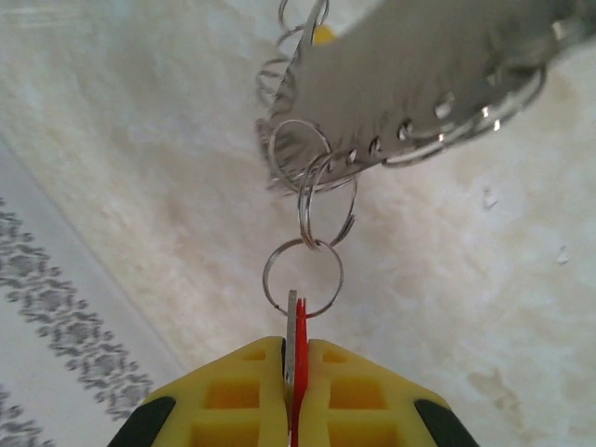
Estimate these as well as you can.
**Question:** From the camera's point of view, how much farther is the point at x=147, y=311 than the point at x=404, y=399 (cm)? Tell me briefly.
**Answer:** 45.9 cm behind.

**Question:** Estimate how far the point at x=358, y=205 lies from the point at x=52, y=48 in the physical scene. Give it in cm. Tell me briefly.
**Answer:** About 32.5 cm, straight-line.

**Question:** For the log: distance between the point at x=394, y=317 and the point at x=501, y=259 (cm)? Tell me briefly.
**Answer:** Looks like 9.8 cm.

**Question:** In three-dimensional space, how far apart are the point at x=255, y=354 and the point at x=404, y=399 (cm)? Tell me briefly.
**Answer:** Straight line: 3.3 cm.

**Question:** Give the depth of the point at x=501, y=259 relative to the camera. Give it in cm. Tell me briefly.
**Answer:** Roughly 22.7 cm.

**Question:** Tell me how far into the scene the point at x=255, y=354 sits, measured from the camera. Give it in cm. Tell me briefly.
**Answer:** Somewhere near 8.2 cm.

